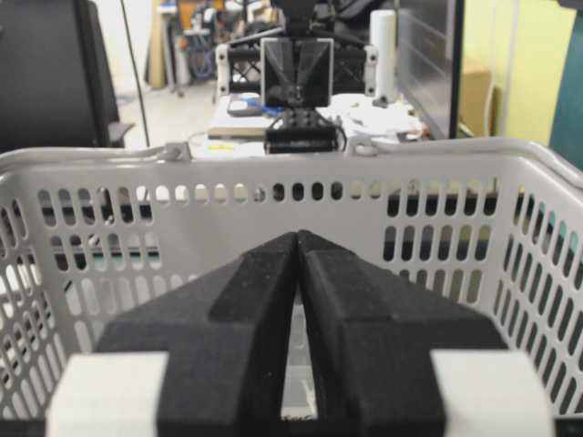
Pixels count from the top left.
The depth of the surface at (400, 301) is 9 centimeters.
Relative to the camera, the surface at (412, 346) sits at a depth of 8 centimeters.
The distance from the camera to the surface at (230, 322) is 9 centimeters.
